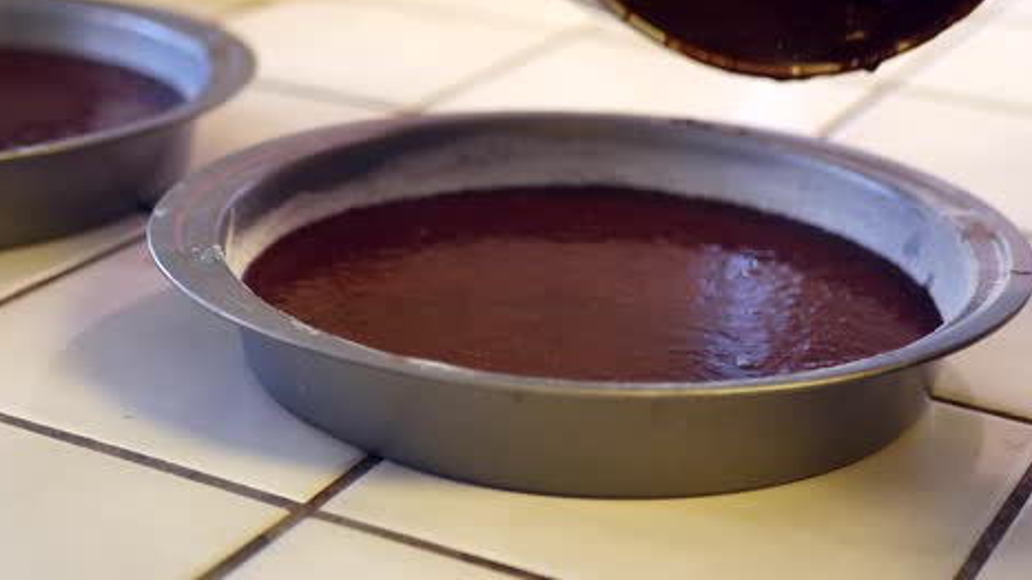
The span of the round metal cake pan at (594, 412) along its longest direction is 24.5 centimeters.
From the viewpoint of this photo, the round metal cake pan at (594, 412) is 79.6 centimeters away.
